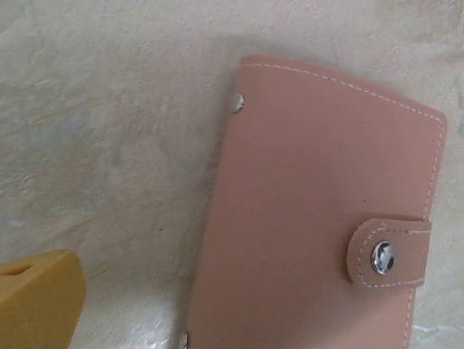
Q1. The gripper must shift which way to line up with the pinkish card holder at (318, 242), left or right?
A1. Right

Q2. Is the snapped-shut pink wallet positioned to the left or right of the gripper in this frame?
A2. Right

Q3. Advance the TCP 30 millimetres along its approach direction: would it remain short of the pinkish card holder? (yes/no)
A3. No

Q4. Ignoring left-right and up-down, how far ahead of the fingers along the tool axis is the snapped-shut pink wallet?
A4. Approx. 22 millimetres

